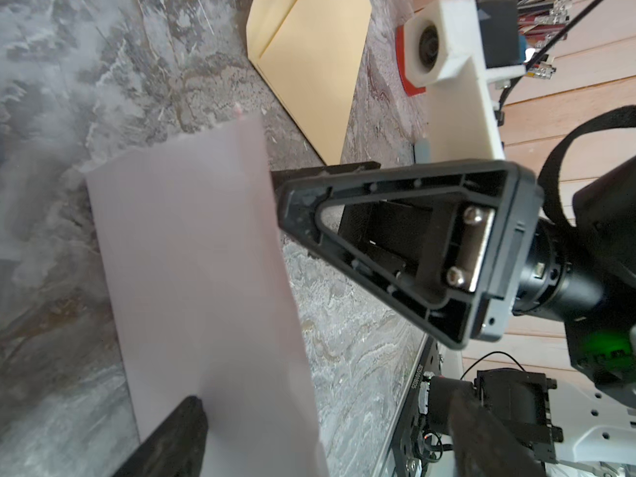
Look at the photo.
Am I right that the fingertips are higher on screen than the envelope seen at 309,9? no
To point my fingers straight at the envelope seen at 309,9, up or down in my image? up
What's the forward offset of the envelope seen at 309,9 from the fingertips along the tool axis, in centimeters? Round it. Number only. 22
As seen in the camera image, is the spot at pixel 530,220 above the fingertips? yes
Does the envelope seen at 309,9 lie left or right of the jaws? left
